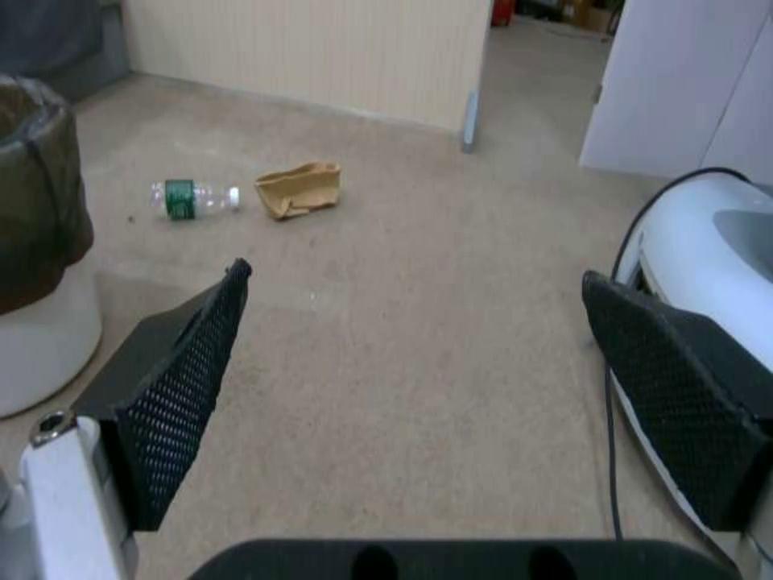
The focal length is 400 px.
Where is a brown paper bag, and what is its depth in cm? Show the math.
Position in the image: (302, 190)
Endpoints: (262, 200), (340, 180)
Size in pixels = sqrt((340 - 262)^2 + (200 - 180)^2) = 81 px
True size ≈ 18.6 cm
Distance = focal length * true size / size in pixels = 400 * 18.6 / 81 = 91.9 cm
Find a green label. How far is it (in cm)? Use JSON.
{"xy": [181, 208], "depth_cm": 81.8}
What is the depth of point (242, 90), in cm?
139.5
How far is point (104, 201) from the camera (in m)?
0.85
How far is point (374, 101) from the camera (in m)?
1.37
